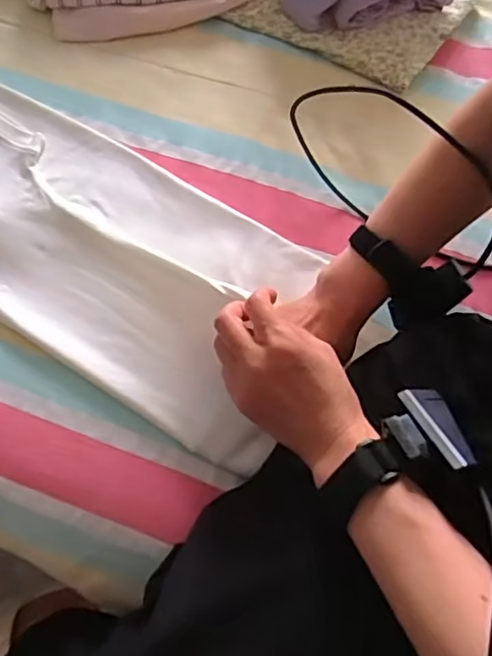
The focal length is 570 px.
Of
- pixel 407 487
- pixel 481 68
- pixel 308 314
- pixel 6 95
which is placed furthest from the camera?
pixel 481 68

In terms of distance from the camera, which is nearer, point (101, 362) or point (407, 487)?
point (407, 487)

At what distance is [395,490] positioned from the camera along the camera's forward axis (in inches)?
14.95

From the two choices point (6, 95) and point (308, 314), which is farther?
point (6, 95)

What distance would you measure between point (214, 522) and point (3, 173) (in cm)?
37.8

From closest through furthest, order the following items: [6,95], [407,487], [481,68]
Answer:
[407,487] → [6,95] → [481,68]

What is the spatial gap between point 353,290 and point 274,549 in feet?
0.645

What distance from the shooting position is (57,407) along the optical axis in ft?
1.671

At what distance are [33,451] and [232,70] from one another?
443 mm

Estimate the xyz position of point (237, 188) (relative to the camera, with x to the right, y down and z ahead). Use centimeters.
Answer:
(-1.0, -14.7, 58.0)

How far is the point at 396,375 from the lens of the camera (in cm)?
43.7

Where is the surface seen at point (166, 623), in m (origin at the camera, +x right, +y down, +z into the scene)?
(-0.053, 0.177, 0.411)

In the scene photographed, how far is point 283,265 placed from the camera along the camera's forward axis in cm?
55.9

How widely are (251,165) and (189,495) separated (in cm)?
31.4

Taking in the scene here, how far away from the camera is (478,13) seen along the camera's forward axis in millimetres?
685

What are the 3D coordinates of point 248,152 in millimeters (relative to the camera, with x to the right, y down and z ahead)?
(3, -188, 585)

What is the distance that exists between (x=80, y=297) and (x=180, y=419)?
0.464 ft

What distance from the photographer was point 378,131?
615mm

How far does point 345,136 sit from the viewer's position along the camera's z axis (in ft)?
2.000

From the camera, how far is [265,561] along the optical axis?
435 millimetres

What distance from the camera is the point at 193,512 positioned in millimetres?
509

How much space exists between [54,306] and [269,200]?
0.235 m
